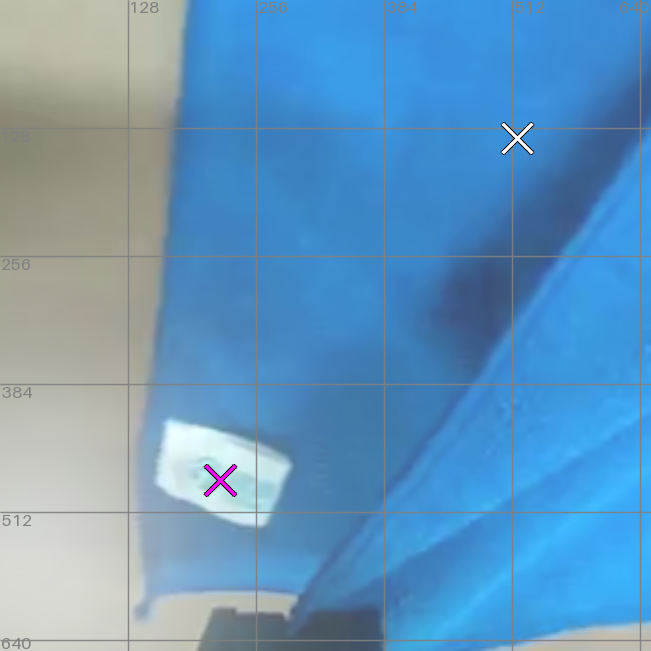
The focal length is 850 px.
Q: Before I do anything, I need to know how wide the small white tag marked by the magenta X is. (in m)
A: My estimate is 0.023 m.
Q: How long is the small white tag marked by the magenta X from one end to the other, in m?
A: 0.035 m.
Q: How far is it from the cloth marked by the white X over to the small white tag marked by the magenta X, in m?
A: Roughly 0.115 m in a straight line.
